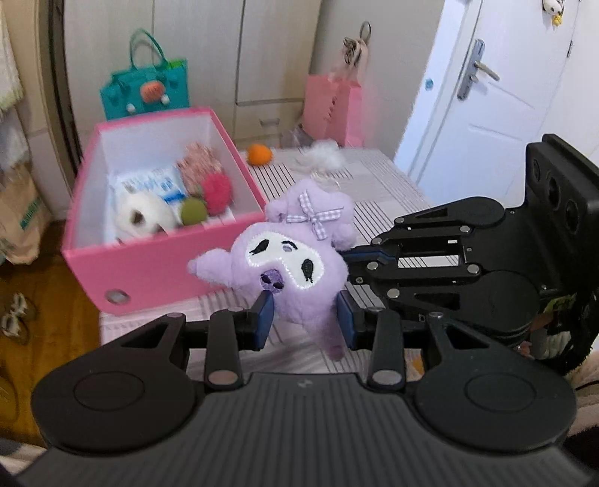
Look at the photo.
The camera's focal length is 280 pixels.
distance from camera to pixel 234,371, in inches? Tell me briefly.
It's about 2.4 in away.

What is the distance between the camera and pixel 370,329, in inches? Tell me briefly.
It's 4.2 in away.

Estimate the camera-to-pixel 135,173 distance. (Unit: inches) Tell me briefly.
Close to 17.0 in.

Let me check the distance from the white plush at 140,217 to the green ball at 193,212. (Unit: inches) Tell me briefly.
I'd say 3.0 in.

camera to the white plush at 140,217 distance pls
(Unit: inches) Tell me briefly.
Around 11.5 in.

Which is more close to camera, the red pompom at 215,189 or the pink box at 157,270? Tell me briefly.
The pink box is the nearer one.

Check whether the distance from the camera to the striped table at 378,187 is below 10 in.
No

